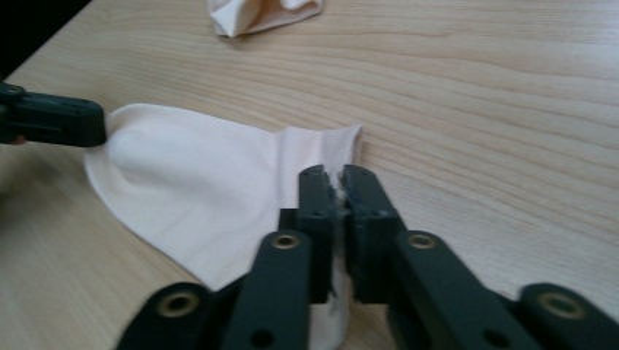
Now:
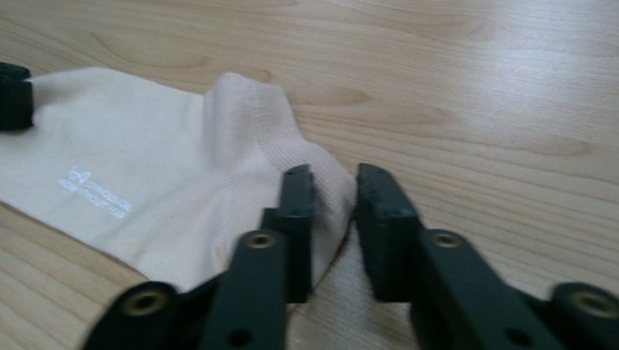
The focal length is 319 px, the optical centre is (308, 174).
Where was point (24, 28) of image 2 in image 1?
out of view
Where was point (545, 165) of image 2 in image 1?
out of view
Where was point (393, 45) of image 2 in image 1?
out of view
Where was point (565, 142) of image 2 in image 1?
out of view
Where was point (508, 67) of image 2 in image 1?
out of view
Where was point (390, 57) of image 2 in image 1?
out of view
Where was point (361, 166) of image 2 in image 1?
on the gripper
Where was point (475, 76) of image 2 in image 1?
out of view
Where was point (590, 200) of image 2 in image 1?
out of view
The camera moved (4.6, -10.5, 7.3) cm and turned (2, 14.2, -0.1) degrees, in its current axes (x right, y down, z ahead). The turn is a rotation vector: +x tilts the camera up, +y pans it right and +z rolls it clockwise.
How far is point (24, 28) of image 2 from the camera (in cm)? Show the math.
Match in image 1: out of view, so can't triangulate
Depth by eye ~ 22.6 cm
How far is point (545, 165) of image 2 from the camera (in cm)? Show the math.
Match in image 1: out of view, so can't triangulate
Depth by eye ~ 11.2 cm
